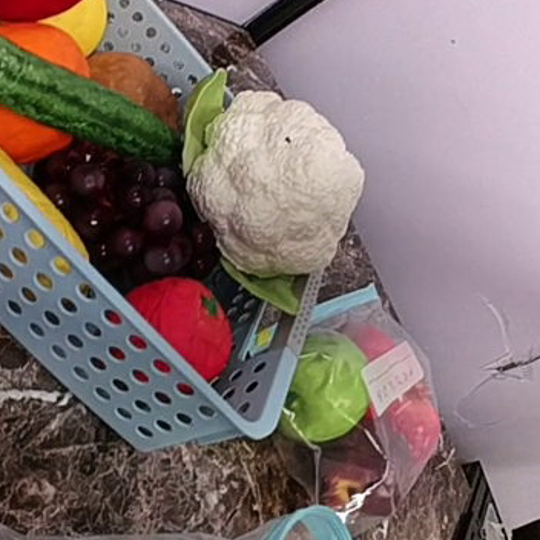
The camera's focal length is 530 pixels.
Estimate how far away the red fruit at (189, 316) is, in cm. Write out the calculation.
True span ≈ 5.1 cm
Edges: (155, 282), (229, 356)
Apparent span = √((229 - 155)² + (356 - 282)²) = 105 px
Distance from the camera = focal length · true span / apparent span = 530 · 5.1 / 105 = 25.7 cm
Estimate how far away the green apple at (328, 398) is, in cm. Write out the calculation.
True span ≈ 7.3 cm
Edges: (314, 443), (348, 337)
Apparent span = √((348 - 314)² + (443 - 337)²) = 111 px
Distance from the camera = focal length · true span / apparent span = 530 · 7.3 / 111 = 34.9 cm
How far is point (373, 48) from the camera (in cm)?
64.0
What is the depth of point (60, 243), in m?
0.181
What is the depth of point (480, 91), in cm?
58.8
